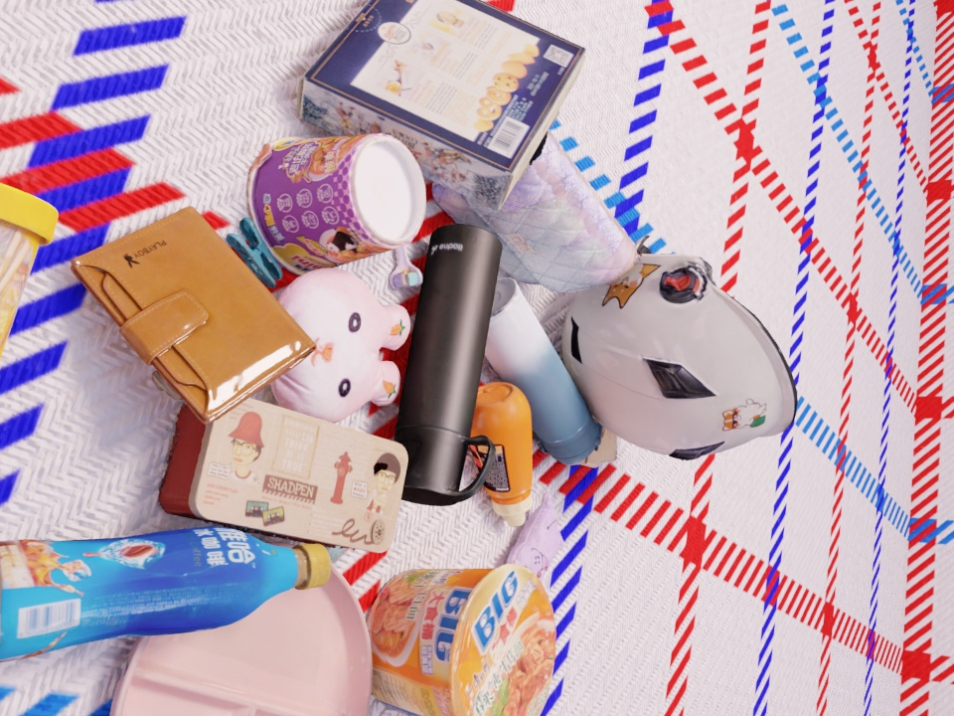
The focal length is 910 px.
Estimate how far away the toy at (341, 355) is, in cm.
72.5
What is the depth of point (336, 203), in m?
0.646
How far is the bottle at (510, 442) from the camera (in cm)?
88.8
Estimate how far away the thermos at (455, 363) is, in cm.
79.3
